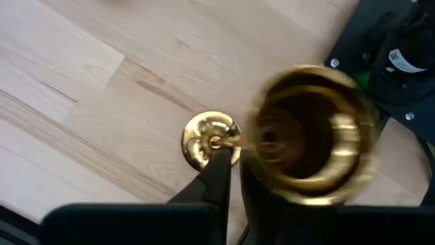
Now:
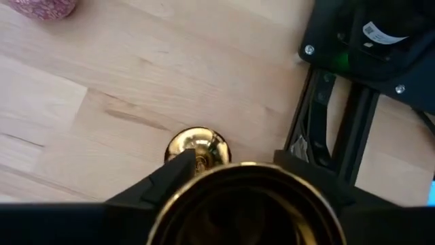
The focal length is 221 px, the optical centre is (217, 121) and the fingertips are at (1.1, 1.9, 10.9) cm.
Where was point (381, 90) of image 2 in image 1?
[392, 113]
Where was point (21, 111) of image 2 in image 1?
[62, 66]
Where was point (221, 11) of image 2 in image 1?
[258, 10]
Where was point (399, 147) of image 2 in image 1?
[396, 169]
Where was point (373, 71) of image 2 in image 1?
[388, 95]
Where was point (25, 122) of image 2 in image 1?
[64, 76]
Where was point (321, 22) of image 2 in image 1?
[350, 40]
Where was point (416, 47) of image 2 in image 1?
[431, 81]
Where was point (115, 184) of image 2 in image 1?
[134, 149]
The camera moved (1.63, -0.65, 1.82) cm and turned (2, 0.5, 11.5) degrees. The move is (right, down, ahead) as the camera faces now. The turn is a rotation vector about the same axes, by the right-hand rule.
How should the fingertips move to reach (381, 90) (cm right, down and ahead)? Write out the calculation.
Same point in image 1: (392, 113)
Lens distortion: small
With the camera's turn undone = (392, 113) rotated by (-2, -0.5, -11.5) degrees = (384, 87)
Parallax in x = 384 − 381 = 3 px, too small to triangulate
Depth by eye ≈ 22.2 cm
Right of the camera ≈ 16.7 cm
Down from the camera ≈ -3.2 cm
Offset = (right, down, depth) − fingertips = (16.7, -3.2, 22.2) − (1.1, 1.9, 10.9) = (15.6, -5.1, 11.3) cm
Between the fingers? no
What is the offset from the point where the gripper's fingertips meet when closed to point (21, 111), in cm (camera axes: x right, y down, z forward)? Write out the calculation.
Same point in image 1: (62, 66)
Lens distortion: small
With the camera's turn undone = (62, 66) rotated by (-2, -0.5, -11.5) degrees = (53, 106)
Parallax in x = 53 − 21 = 32 px
Pixels from centre = 53 − 217 = -164 px
Depth = (focal length × move right − pixels from centre × move ahead) ÷ parallax = (221 × 1.63 − (-164) × 1.82) ÷ 32 = (360.23 − (-298.48)) ÷ 32 = 658.71 ÷ 32 = 20.6 cm
Right of the camera ≈ -18.5 cm
Down from the camera ≈ -0.9 cm
Offset = (right, down, depth) − fingertips = (-18.5, -0.9, 20.6) − (1.1, 1.9, 10.9) = (-19.6, -2.8, 9.7) cm
Between the fingers? no
